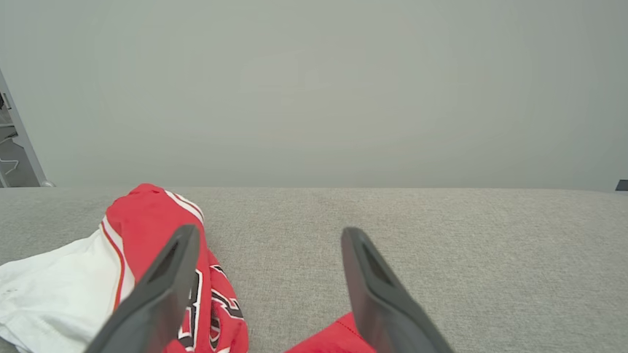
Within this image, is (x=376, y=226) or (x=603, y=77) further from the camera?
(x=603, y=77)

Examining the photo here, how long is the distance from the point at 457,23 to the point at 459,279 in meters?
0.377

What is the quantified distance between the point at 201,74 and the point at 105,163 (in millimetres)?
294

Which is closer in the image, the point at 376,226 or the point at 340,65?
the point at 376,226

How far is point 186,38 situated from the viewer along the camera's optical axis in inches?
22.01

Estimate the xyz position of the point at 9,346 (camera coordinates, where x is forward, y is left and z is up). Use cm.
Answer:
(20.7, 20.9, -11.7)

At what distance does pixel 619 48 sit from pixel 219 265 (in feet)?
1.899

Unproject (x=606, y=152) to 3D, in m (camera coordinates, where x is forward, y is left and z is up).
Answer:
(0.588, -0.426, 0.034)

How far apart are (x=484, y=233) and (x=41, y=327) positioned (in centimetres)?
36.5

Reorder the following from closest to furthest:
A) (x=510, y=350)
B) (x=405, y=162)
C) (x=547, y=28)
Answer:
(x=510, y=350), (x=547, y=28), (x=405, y=162)

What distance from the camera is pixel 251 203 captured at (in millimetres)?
395

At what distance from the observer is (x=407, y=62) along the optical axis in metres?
0.551

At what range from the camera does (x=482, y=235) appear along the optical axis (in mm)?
345

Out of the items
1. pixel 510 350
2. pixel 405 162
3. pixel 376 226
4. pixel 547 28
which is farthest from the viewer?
pixel 405 162

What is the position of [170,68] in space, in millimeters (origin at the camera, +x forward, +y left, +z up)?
(582, 240, 181)

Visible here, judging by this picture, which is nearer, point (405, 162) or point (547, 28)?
point (547, 28)

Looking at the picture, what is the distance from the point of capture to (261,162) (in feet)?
2.099

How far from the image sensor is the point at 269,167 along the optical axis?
25.25 inches

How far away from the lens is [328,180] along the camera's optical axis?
25.19 inches

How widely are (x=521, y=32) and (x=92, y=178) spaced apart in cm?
78.1

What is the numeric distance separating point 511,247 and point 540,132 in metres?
0.323

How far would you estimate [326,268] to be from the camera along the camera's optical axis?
0.950 ft

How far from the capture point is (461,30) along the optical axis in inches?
20.78
